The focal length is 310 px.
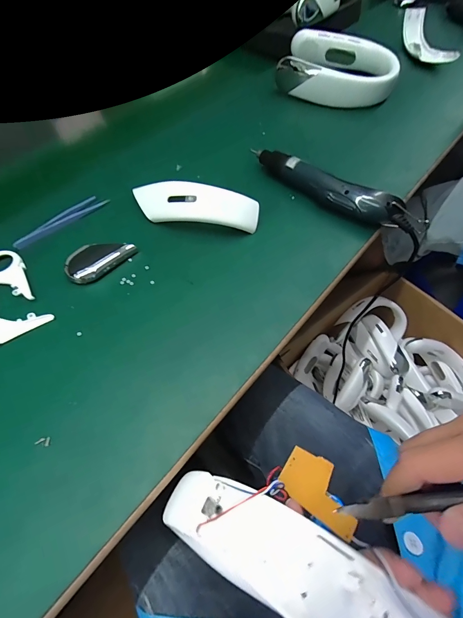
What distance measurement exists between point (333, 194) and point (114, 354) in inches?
12.88

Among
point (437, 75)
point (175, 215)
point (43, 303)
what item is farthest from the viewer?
point (437, 75)

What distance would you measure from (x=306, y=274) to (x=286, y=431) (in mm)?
209

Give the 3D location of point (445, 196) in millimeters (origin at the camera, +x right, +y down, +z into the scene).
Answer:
(527, -277, 764)

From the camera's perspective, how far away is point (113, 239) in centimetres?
39.5

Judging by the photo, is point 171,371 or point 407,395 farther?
point 407,395

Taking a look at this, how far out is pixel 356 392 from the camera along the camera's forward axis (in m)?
0.831

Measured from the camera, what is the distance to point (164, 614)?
0.332m

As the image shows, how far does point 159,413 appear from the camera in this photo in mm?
283

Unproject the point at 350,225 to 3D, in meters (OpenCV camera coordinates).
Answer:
(0.152, -0.107, 0.396)

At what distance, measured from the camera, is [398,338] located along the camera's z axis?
1.001 m

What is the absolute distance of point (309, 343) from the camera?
0.917m

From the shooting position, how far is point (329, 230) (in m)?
0.402

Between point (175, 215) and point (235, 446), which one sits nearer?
point (175, 215)

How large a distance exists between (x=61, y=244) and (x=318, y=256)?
324 mm

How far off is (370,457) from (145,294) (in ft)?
1.139

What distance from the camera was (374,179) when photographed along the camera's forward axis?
618 millimetres

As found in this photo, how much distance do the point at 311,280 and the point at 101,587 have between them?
62.6 centimetres

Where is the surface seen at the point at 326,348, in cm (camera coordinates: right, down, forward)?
(29.6, 12.4, 96.8)

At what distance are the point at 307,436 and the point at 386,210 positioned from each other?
298mm

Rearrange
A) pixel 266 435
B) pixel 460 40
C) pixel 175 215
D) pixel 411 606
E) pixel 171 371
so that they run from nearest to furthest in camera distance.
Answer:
pixel 411 606 < pixel 171 371 < pixel 175 215 < pixel 266 435 < pixel 460 40

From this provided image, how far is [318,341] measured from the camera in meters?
0.948

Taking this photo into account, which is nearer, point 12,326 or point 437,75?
point 12,326
